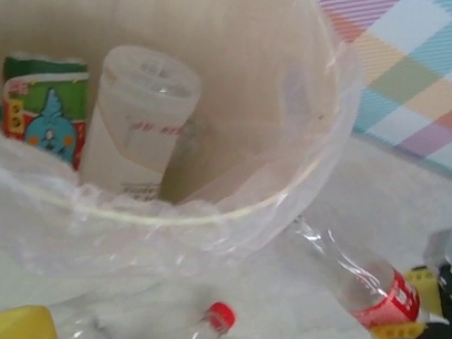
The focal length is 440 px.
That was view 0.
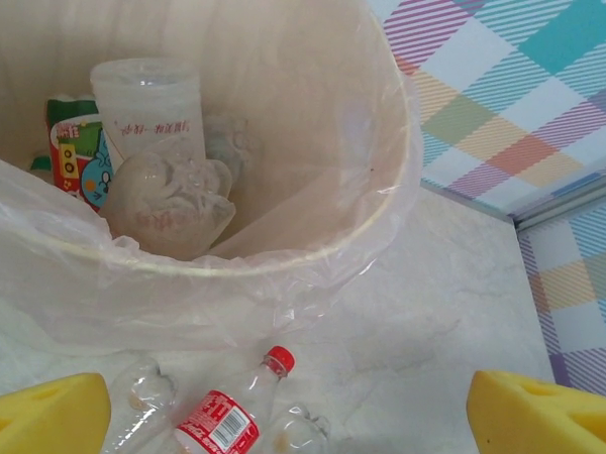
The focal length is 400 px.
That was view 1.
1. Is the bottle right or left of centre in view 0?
right
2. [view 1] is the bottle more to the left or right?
left
